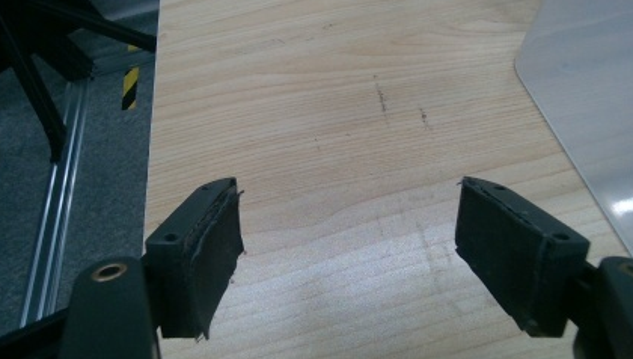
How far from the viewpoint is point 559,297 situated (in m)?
0.07

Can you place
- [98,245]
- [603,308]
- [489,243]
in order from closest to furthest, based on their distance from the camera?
[603,308]
[489,243]
[98,245]

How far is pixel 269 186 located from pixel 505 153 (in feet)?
0.42

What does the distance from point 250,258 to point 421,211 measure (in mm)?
91

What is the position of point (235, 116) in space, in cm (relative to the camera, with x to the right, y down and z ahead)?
(-5.2, -4.0, 21.1)

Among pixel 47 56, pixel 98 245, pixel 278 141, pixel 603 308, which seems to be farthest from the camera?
pixel 47 56

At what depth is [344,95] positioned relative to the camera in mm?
206

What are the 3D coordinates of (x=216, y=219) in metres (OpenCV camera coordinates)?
(-0.025, 0.010, 0.081)

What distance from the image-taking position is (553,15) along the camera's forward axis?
0.16 meters

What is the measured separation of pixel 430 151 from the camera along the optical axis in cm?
18.1

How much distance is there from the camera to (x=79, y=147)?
1.02 meters

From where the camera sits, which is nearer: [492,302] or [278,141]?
[492,302]

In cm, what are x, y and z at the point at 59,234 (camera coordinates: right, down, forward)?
(-71.1, 15.2, 89.5)

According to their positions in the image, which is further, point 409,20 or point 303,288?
point 409,20

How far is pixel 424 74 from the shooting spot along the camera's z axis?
0.20 metres

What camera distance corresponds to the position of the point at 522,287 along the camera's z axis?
0.08 meters

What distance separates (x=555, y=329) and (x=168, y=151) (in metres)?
0.21

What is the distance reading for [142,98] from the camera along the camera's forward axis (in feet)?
3.49

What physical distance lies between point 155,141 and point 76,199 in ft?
3.08

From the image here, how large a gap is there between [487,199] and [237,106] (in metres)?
0.17

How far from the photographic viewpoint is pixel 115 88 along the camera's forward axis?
1.10m

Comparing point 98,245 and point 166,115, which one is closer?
point 166,115

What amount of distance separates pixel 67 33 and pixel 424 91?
4.304ft
